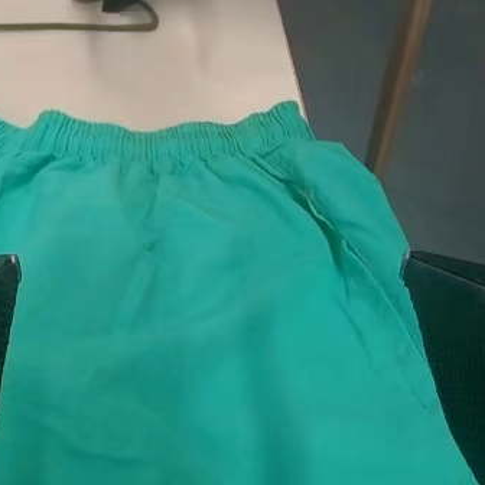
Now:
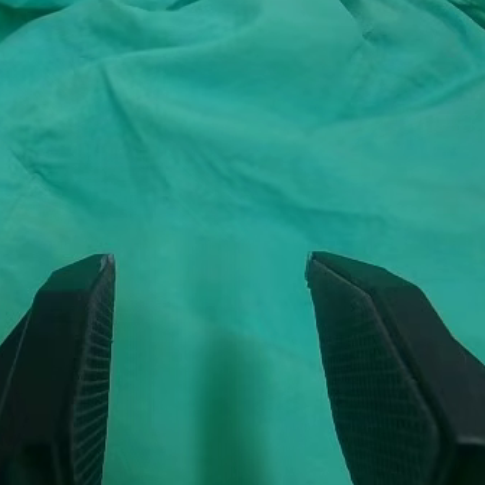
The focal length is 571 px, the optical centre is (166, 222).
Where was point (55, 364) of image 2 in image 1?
on the gripper
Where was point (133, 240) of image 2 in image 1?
out of view
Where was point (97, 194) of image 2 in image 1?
out of view
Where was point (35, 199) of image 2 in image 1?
out of view
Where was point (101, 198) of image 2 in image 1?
out of view
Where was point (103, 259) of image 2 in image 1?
on the gripper
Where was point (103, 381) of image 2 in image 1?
on the gripper
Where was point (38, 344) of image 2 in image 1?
on the gripper
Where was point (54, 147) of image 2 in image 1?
out of view
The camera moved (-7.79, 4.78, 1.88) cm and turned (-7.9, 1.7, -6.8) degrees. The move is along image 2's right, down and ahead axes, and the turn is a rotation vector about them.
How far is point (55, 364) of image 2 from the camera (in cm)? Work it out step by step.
Match in image 1: it moves with the camera, so can't triangulate
Depth by eye ~ 6.8 cm
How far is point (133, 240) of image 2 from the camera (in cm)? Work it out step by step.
Match in image 1: out of view, so can't triangulate
Depth by eye ~ 17.6 cm
